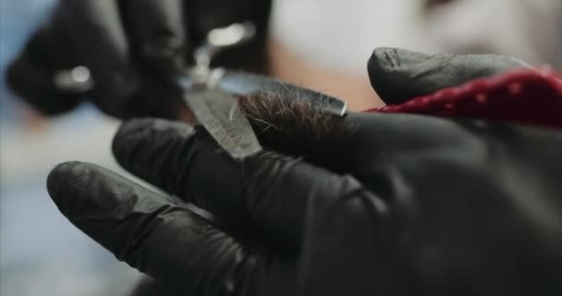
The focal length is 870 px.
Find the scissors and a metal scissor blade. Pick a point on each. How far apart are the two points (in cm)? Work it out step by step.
Scissors: pixel (221, 91), depth ≈ 34.8 cm
Metal scissor blade: pixel (224, 121), depth ≈ 28.2 cm
Difference across the image ≈ 1.5 cm
Depth difference = 34.8 − 28.2 = 6.6 cm
Total distance = √(difference across the image² + depth difference²) = √(1.5² + 6.6²) = 6.8 cm
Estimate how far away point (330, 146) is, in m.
0.26
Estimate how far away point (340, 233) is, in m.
0.24
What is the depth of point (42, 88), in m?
0.43
